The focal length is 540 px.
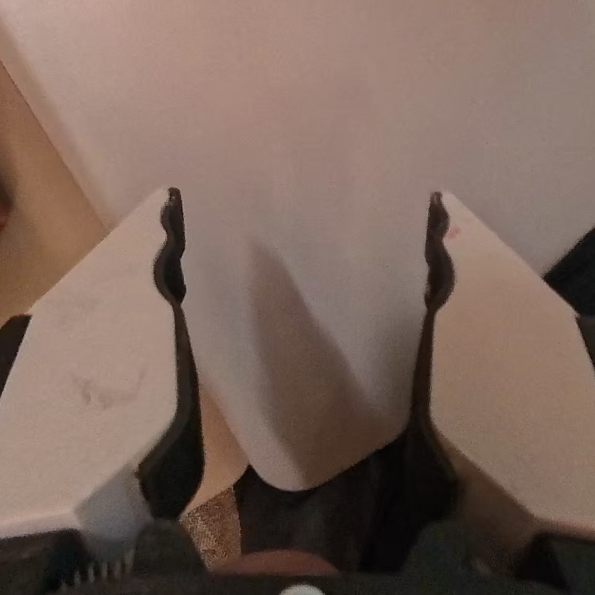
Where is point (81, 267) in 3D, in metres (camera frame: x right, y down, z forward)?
(-0.040, -0.007, 0.102)

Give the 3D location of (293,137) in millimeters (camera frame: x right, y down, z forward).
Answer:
(-1, -69, 221)

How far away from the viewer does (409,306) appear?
253 mm

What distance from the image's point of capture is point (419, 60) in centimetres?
22.1

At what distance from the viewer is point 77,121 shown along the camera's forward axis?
0.671 ft

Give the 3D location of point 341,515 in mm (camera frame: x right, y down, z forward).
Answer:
(23, 106, 284)

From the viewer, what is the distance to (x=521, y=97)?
0.234 meters

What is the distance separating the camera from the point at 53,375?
0.082m

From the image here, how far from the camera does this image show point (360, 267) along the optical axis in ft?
0.798

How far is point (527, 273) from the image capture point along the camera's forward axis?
10.0 centimetres

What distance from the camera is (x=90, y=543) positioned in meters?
0.067

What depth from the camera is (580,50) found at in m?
0.233
